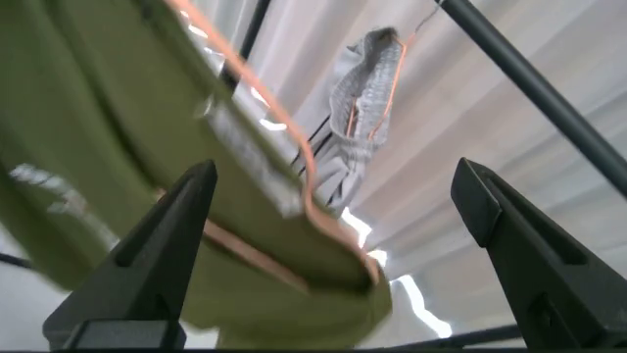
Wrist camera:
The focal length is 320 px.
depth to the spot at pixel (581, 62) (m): 0.75
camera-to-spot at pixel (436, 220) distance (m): 1.24
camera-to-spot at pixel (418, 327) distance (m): 1.44
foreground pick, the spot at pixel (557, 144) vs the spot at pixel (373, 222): spot at pixel (557, 144)
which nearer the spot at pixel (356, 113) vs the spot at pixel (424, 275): spot at pixel (356, 113)
